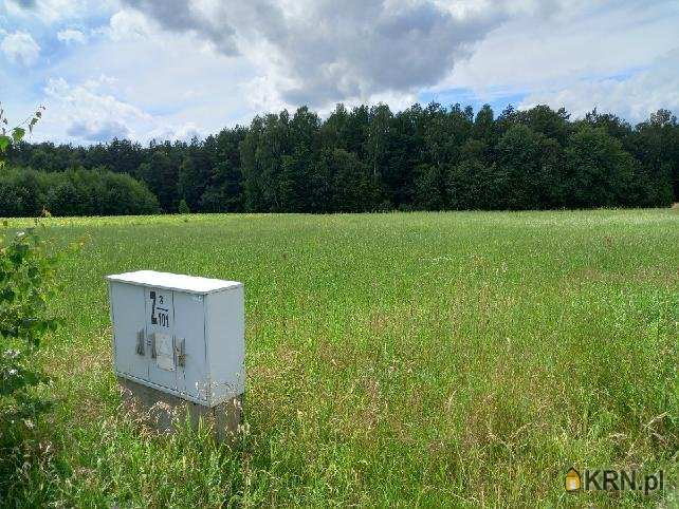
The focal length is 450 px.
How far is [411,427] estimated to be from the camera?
3.48 metres

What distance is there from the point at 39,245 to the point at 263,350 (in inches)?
108

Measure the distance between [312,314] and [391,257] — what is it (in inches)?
258

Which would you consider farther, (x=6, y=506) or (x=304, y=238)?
(x=304, y=238)

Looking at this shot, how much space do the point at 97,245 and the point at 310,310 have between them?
1487cm

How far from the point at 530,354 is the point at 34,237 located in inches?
180

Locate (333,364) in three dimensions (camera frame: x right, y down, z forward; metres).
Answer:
(-0.06, 1.17, 4.73)

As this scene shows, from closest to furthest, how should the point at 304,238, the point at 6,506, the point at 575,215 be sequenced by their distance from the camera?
the point at 6,506
the point at 304,238
the point at 575,215

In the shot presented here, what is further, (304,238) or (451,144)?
(451,144)

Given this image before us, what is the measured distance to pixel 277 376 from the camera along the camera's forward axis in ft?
14.3

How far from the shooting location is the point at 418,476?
3041 millimetres

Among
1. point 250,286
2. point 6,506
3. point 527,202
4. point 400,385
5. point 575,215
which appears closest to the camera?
point 6,506

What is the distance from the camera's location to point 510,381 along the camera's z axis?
4.07m

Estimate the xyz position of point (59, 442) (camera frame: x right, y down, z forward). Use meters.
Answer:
(-2.02, 1.36, 3.22)

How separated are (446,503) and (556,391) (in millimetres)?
1769

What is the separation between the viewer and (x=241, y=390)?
3.48 m

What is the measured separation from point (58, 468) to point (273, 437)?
56.6 inches

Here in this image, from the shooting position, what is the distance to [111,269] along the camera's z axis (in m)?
11.7

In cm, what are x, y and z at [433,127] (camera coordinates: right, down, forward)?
(1435, -1954, 6850)

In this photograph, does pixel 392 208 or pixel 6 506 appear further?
pixel 392 208

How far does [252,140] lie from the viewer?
69.5 metres

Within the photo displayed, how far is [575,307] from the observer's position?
249 inches

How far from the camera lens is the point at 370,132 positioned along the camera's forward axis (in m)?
69.5
